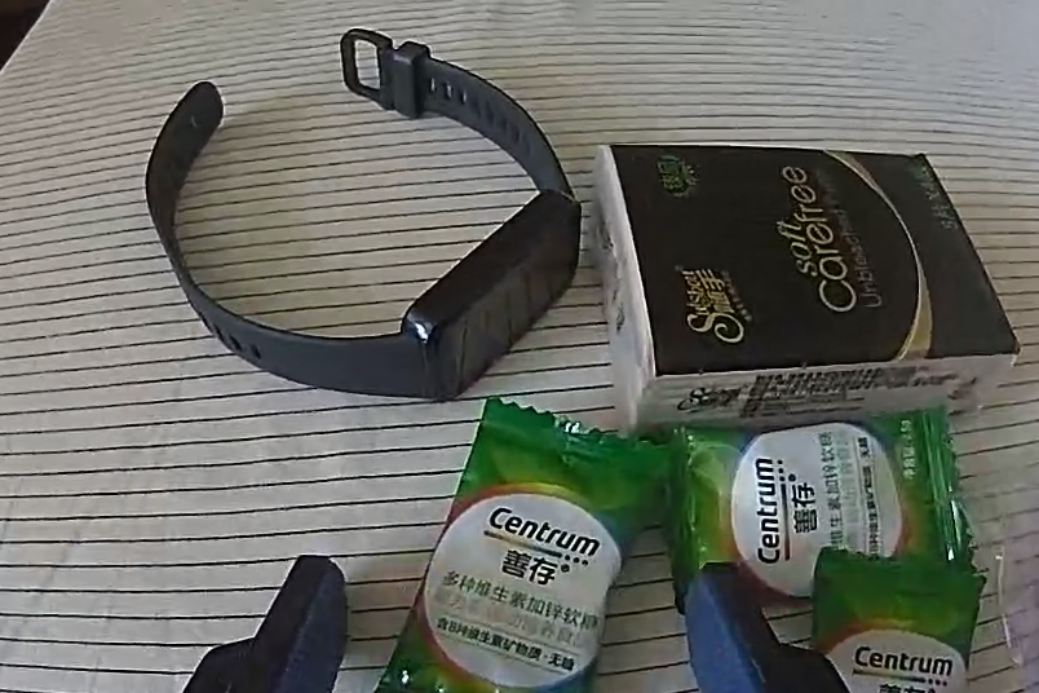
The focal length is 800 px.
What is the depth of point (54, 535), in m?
0.129
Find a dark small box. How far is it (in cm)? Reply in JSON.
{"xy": [774, 282], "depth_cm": 13.0}
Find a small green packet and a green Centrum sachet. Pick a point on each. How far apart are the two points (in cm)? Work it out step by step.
Small green packet: at (494, 649), depth ≈ 11.5 cm
Green Centrum sachet: at (760, 504), depth ≈ 12.8 cm
Gap across the image ≈ 4.9 cm
Depth gap = 12.8 - 11.5 = 1.3 cm
Total distance = √(gap across the image² + depth gap²) = √(4.9² + 1.3²) = 5.1 cm
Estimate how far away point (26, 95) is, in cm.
20.6
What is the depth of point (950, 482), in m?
0.128
